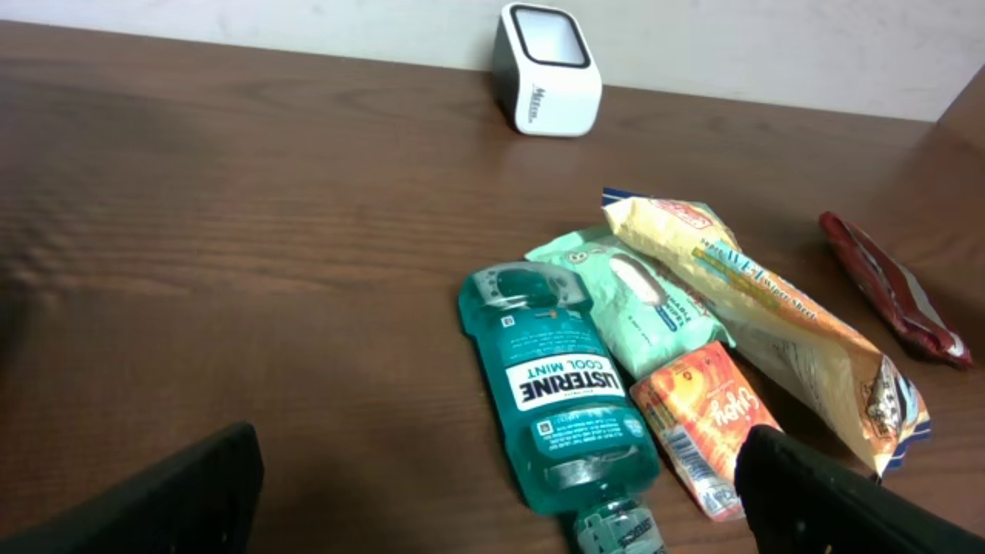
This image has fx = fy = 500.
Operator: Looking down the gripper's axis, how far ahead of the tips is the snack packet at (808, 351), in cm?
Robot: Close to 14.0 centimeters.
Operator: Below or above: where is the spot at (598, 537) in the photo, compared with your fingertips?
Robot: The spot at (598, 537) appears below the fingertips in the photo.
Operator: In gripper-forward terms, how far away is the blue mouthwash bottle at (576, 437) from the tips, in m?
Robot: 0.091 meters from the fingertips.
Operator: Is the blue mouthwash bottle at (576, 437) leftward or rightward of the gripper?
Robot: Confirmed: right.
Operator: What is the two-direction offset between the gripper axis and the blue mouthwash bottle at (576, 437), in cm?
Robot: Move the gripper 3.5 centimeters right and 8.3 centimeters down.
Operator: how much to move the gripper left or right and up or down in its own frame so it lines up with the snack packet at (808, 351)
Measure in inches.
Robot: In the end effector's frame, pointing the fingers straight at the snack packet at (808, 351) calls for a shift of 6.3 inches right and 2.9 inches down.
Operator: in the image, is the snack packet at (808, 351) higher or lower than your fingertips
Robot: In the image, the snack packet at (808, 351) appears higher than the fingertips.
